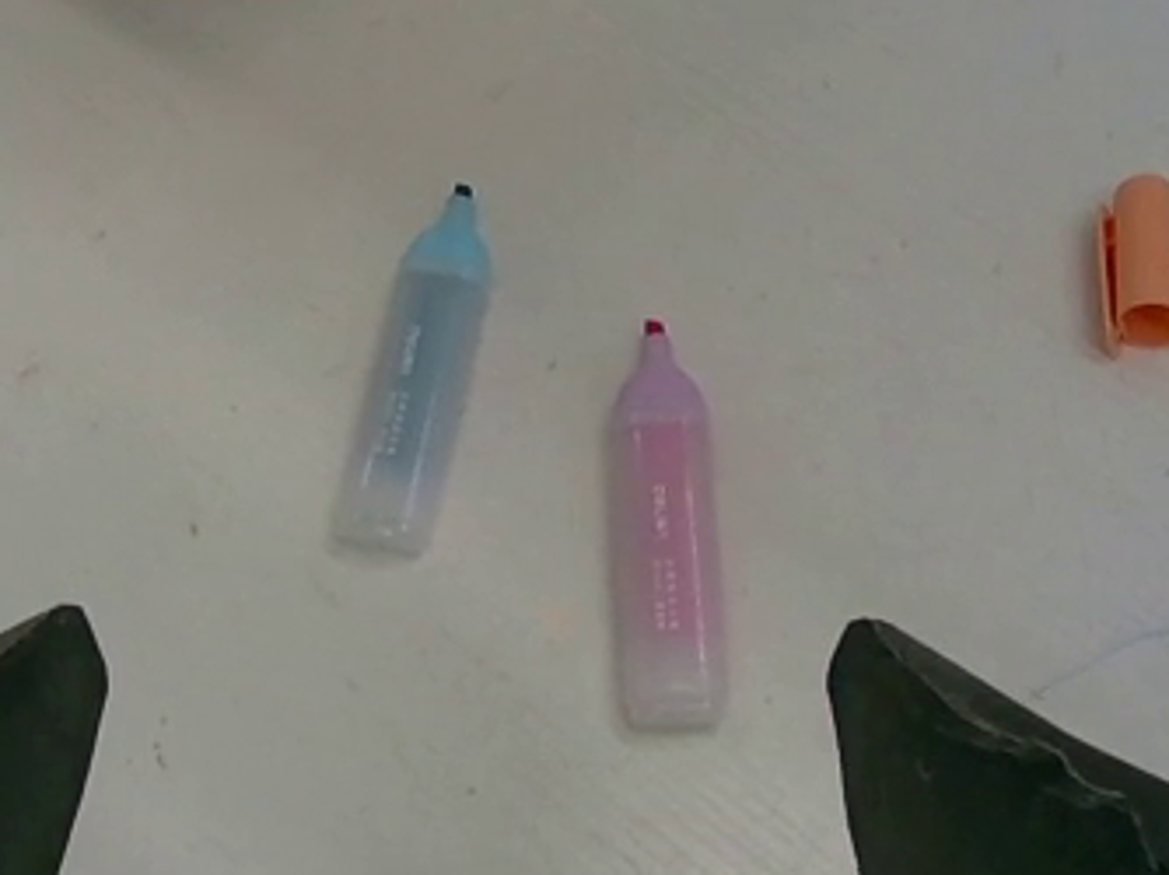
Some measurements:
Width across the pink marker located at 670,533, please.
Looks like 1.0 inches.

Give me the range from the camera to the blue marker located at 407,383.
Roughly 13.4 inches.

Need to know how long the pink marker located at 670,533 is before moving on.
4.1 inches.

